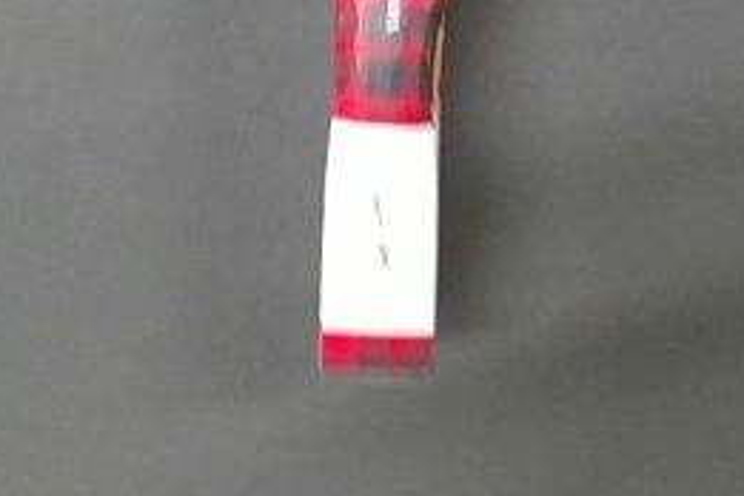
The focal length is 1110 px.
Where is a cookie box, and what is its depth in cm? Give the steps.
Location: (389, 52)
Endpoints: (334, 44), (443, 48)
Span in pixels = √((443 − 334)² + (48 − 44)²) = 109 px
Actual span ≈ 3.6 cm
Depth = focal length × actual span / span in pixels = 1110 × 3.6 / 109 = 36.7 cm
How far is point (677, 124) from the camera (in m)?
0.48
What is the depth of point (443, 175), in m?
0.48
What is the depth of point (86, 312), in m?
0.49
